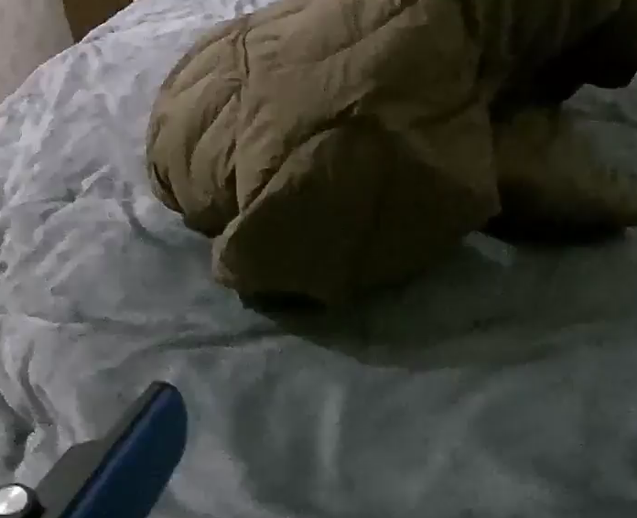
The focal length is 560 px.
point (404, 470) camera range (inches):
11.8
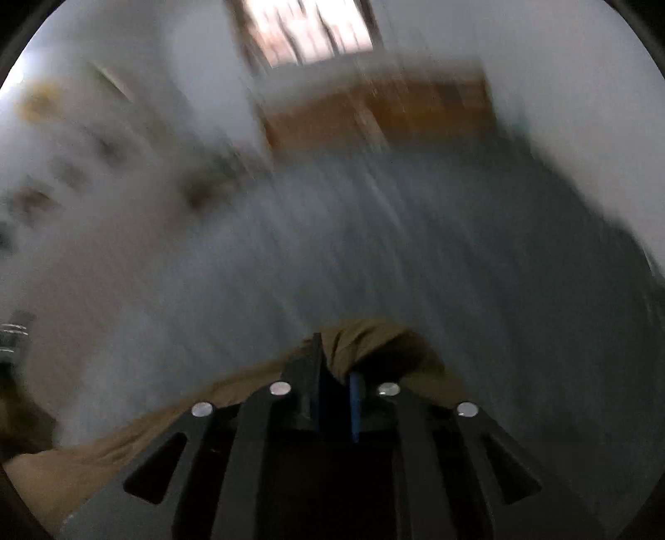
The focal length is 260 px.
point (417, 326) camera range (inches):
18.1
